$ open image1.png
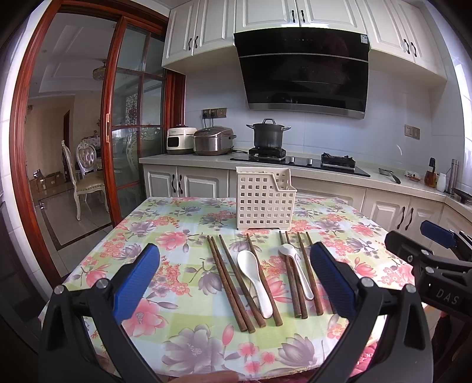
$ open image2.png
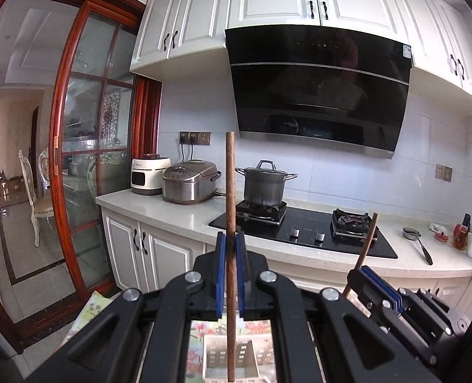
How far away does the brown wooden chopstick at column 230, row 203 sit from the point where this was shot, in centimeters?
14.9 centimetres

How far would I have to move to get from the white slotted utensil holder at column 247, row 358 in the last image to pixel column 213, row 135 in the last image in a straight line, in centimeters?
125.9 centimetres

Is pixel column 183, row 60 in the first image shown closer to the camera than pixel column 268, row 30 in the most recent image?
no

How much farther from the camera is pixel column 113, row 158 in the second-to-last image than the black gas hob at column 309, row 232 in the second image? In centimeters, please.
35.8 centimetres

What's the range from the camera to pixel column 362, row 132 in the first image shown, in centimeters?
110.1 centimetres

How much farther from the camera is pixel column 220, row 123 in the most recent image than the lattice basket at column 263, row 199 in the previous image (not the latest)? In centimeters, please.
84.2 centimetres

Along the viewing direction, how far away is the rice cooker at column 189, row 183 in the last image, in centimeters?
101.9 centimetres

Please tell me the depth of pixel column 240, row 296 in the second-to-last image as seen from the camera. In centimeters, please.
25.2 centimetres

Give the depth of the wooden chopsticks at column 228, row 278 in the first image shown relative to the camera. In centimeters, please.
28.6 centimetres

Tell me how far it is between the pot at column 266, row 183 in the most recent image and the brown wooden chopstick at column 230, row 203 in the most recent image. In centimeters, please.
73.3 centimetres

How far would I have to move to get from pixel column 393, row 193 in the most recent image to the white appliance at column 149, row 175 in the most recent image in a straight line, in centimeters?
150.1 centimetres

